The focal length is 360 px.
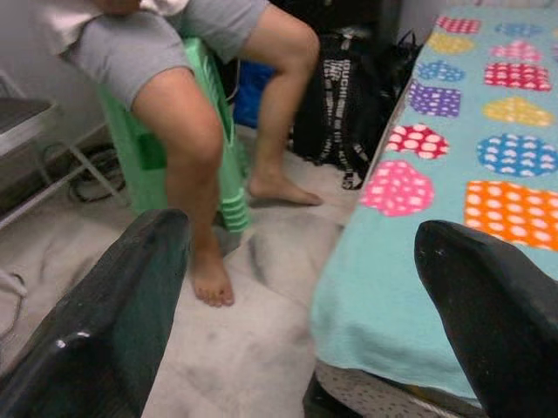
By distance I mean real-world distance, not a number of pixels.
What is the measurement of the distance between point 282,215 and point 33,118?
0.743 metres

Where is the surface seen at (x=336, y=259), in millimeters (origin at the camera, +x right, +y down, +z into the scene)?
(69, 63, 466)

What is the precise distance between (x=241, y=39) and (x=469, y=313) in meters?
0.955

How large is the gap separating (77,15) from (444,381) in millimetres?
860

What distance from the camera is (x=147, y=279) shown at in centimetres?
7.0

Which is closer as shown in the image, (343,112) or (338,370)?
(338,370)

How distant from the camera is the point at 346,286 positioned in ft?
1.403

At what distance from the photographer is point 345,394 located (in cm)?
44.9

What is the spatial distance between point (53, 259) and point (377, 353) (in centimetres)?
110.4

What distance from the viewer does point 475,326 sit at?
7.5 cm

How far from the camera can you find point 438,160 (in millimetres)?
620

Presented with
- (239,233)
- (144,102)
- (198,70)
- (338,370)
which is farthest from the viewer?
(239,233)

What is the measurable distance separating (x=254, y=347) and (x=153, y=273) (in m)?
0.834

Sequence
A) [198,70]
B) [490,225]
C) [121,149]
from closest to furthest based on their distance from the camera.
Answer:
[490,225] < [198,70] < [121,149]

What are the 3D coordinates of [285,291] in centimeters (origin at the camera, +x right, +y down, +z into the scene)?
(0.6, 21.2, 94.0)

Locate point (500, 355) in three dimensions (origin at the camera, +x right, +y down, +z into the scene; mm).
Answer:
(41, 27, 67)

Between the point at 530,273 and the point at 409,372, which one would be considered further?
the point at 409,372

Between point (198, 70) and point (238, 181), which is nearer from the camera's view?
point (198, 70)

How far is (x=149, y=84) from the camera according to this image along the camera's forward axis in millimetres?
686

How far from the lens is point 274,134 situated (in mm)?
1045

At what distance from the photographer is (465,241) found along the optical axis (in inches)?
3.13

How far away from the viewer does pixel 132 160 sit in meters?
0.940

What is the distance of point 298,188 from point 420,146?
1.750ft
